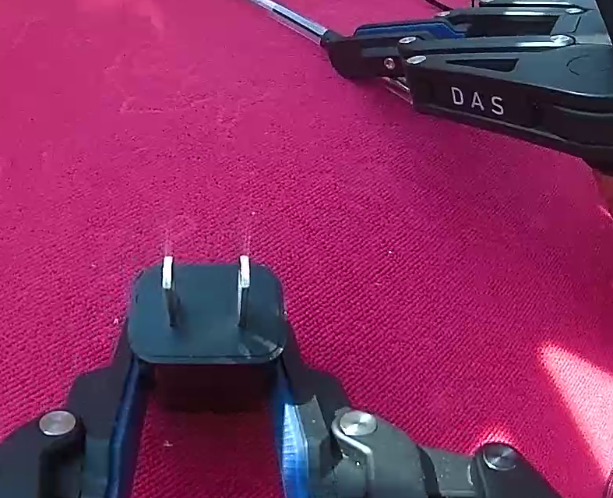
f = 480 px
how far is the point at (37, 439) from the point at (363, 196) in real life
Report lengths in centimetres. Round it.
Around 14 centimeters

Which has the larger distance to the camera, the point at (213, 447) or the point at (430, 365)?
The point at (430, 365)

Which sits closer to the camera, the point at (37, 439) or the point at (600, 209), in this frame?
The point at (37, 439)

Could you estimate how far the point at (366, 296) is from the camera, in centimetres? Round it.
Around 15 centimeters

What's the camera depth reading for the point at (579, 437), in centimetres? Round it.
Around 14 centimeters

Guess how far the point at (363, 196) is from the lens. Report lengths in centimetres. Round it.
Around 18 centimeters

